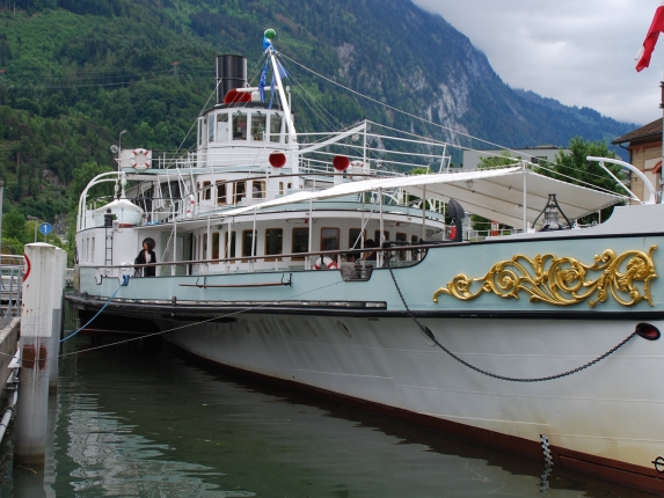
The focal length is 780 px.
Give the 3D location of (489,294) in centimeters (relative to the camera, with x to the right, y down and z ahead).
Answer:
(206, 60, 1011)

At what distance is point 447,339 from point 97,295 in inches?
525

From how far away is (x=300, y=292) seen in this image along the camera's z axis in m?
13.0

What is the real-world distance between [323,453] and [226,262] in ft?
18.6

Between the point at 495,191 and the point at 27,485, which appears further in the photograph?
the point at 495,191

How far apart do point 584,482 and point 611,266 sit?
259 centimetres

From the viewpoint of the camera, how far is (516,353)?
9.95 meters

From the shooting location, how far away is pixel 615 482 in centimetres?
923

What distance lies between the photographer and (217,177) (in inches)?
789

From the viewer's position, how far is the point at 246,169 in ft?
63.4

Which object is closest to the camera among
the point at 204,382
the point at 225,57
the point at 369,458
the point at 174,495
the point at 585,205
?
the point at 174,495

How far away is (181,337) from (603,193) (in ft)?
36.2

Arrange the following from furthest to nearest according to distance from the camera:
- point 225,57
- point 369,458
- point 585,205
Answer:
point 225,57 → point 585,205 → point 369,458

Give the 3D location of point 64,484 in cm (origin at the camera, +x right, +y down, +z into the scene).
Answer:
(-303, 267, 882)

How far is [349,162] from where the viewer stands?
16057 mm

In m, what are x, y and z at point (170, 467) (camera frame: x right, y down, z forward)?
(-1.99, 2.70, 9.64)

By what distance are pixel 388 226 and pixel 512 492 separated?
7551 millimetres

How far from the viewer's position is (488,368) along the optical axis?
10289 millimetres

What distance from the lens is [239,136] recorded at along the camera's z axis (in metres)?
21.8

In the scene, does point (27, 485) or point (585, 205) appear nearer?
point (27, 485)

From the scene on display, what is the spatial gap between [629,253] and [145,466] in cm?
642

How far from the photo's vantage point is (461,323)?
10.4 metres

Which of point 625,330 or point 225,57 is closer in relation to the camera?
point 625,330
